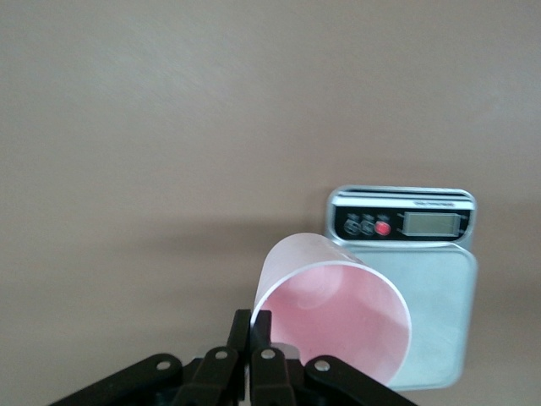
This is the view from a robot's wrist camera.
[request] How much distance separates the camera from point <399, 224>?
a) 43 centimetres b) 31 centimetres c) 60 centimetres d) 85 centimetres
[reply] b
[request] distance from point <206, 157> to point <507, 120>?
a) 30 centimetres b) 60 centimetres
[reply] a
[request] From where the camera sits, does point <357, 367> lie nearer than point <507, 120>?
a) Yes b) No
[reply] a
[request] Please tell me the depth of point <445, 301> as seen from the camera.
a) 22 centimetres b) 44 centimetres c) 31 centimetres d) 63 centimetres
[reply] c
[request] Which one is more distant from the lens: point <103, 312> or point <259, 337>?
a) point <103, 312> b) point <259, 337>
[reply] a
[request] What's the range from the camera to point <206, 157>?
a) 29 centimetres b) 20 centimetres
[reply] a
